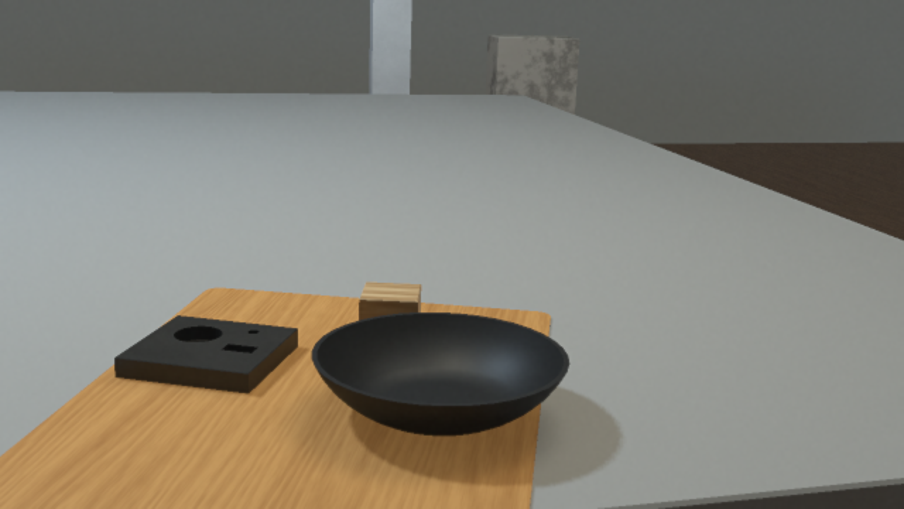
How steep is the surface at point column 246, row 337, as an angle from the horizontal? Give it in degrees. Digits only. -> 2
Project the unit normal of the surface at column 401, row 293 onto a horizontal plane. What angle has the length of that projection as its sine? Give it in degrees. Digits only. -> 1
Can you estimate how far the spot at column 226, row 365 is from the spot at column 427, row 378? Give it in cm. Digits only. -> 12
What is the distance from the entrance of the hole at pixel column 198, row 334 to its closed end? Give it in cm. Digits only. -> 1
